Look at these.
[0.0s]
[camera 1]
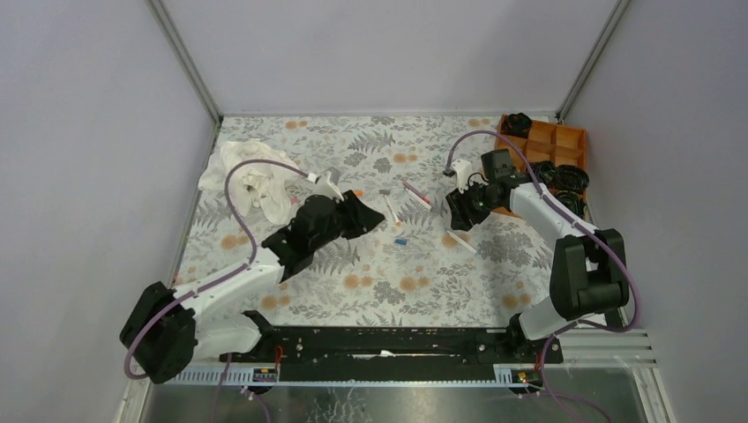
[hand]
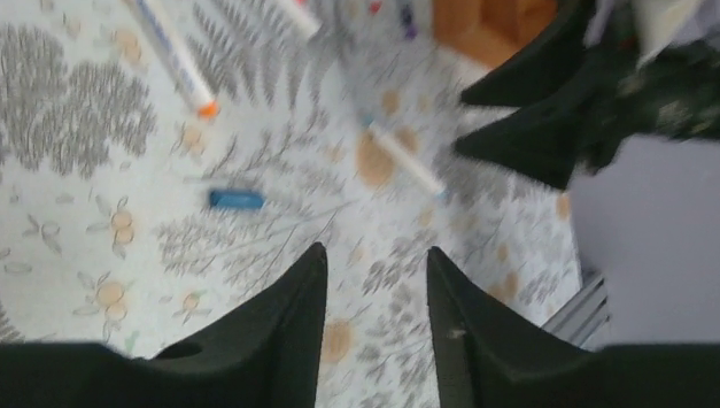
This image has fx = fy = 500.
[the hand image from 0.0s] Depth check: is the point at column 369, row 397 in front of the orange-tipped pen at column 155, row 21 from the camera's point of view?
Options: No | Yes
No
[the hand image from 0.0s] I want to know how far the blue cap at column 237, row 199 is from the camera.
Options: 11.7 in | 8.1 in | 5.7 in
11.7 in
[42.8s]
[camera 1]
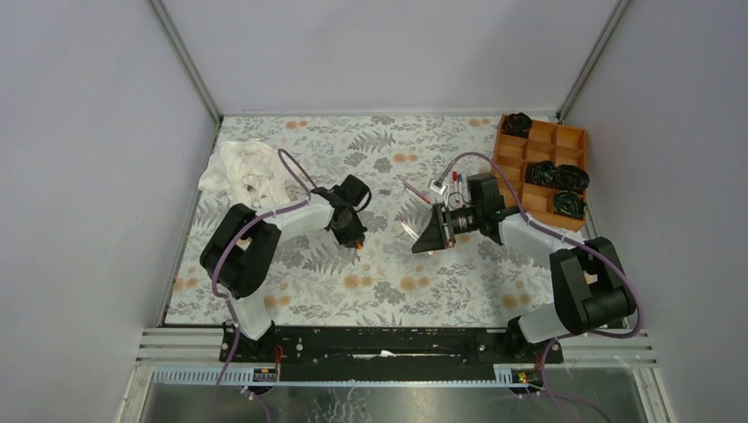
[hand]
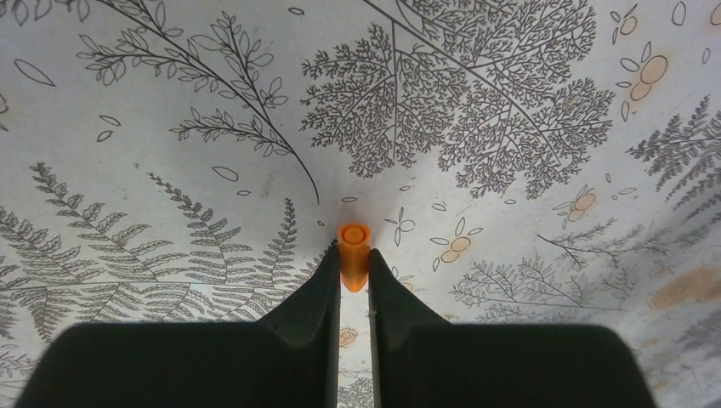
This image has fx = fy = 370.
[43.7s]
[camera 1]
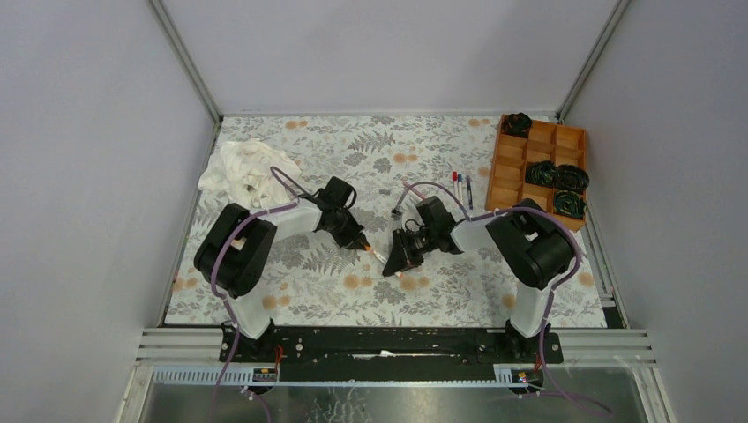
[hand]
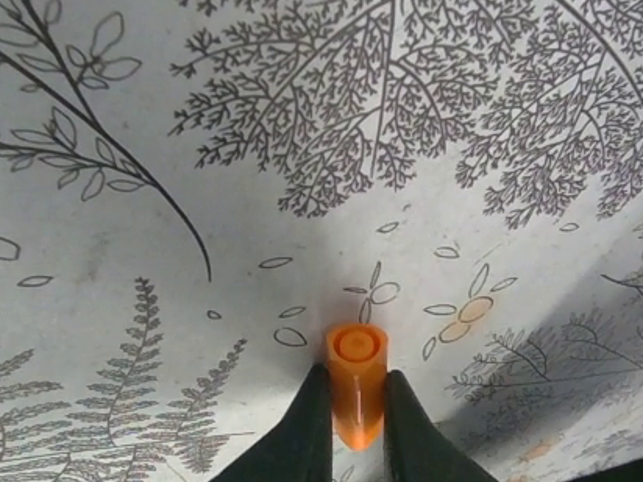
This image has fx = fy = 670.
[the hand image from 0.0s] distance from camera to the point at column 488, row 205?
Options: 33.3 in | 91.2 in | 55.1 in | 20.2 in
20.2 in
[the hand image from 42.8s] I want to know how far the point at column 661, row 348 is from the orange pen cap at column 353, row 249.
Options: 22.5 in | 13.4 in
13.4 in
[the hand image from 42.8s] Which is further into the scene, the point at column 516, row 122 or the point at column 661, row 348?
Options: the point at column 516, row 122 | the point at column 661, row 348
the point at column 661, row 348
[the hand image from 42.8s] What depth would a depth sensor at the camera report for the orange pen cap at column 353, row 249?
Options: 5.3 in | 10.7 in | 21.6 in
5.3 in
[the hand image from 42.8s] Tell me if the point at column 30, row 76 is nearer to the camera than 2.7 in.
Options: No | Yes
No
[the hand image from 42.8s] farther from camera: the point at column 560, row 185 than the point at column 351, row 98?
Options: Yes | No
Yes
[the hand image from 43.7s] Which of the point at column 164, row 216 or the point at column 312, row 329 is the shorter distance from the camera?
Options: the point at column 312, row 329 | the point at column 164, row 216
the point at column 164, row 216
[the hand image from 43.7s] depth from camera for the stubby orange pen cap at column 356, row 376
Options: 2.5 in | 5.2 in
5.2 in
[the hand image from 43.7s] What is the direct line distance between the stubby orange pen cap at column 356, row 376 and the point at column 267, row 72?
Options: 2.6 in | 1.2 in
2.6 in
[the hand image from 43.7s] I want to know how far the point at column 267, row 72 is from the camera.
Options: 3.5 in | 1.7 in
3.5 in
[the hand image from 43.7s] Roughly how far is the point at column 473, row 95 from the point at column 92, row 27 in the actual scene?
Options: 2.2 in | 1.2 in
2.2 in
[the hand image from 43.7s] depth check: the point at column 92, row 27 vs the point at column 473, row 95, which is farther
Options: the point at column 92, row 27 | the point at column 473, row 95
the point at column 473, row 95
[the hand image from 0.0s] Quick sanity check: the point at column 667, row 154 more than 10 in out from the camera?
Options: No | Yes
Yes
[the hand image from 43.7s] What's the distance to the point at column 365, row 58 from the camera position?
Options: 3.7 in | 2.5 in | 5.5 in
3.7 in
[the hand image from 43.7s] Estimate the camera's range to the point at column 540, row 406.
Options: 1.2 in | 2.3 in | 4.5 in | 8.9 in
8.9 in
